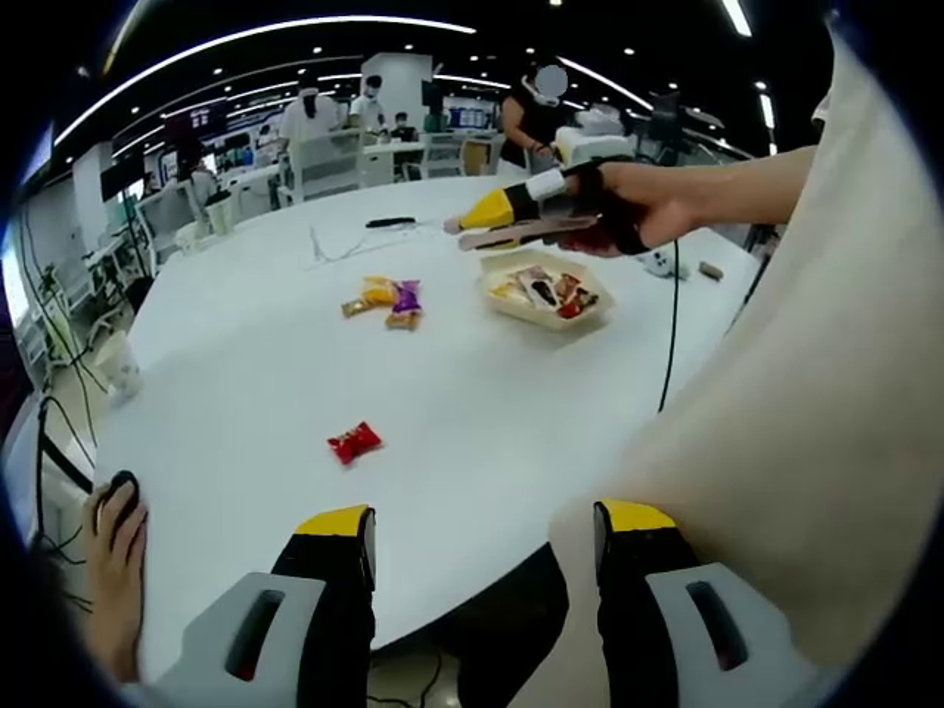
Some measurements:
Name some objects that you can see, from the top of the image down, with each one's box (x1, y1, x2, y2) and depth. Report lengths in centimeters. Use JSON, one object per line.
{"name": "white game controller", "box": [637, 251, 689, 280], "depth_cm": 62.2}
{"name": "purple candy packet", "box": [392, 280, 422, 313], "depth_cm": 42.2}
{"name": "red candy packet", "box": [327, 422, 382, 466], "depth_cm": 26.6}

